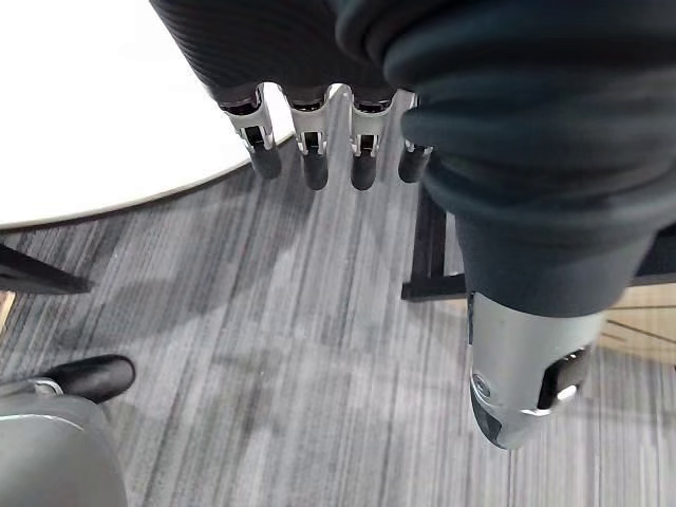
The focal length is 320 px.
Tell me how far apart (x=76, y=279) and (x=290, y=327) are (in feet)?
1.25

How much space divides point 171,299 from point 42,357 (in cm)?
20.6

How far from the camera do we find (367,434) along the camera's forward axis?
66.1 cm

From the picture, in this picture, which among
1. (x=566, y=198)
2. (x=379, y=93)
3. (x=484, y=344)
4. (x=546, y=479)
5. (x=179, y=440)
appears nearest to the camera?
(x=566, y=198)

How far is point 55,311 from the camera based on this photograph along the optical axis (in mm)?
538

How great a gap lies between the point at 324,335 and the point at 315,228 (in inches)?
9.21

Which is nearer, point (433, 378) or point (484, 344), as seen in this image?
point (484, 344)

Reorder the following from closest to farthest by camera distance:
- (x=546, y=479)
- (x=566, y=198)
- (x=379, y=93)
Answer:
(x=566, y=198), (x=379, y=93), (x=546, y=479)

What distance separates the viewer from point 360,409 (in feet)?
2.20

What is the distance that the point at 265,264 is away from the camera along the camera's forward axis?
2.165 feet

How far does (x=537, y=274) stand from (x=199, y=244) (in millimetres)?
652

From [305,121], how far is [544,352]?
0.451 feet

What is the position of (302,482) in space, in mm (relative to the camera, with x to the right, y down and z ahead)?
(-86, 418, 606)

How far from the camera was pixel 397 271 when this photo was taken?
2.497 feet

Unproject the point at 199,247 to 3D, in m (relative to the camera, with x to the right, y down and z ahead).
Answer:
(-0.291, -0.028, 0.625)

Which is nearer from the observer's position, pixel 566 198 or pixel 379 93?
pixel 566 198

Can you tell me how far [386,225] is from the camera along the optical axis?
771 millimetres

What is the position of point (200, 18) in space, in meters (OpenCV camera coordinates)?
(-0.034, -0.055, 0.073)

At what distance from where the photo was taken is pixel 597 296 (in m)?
0.06

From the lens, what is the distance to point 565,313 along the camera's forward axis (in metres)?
0.07

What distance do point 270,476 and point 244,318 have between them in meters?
0.29

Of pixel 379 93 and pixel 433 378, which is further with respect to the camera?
pixel 433 378

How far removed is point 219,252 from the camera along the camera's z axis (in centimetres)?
63.8
